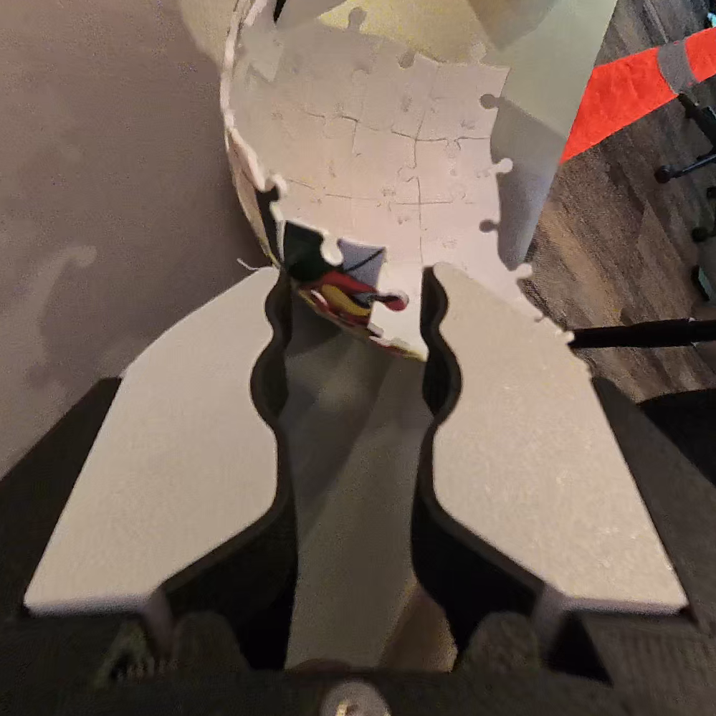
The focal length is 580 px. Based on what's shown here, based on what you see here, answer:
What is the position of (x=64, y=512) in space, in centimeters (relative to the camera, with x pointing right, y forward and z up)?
(-3.6, 7.3, -1.9)

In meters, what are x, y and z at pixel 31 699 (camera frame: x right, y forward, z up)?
(-0.030, 0.056, -0.031)

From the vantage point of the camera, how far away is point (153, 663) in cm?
6.7

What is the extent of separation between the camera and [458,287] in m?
0.11

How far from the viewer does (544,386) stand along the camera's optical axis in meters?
0.09

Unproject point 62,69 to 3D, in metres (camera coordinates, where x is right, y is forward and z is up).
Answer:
(-0.079, 0.149, 0.078)

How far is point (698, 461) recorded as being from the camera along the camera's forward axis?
0.24 m

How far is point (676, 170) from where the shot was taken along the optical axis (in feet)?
7.48

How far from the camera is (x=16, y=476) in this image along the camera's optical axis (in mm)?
77

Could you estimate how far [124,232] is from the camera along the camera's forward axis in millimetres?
157

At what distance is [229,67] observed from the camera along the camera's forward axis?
0.13 m

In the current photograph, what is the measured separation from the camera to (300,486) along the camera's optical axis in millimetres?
189
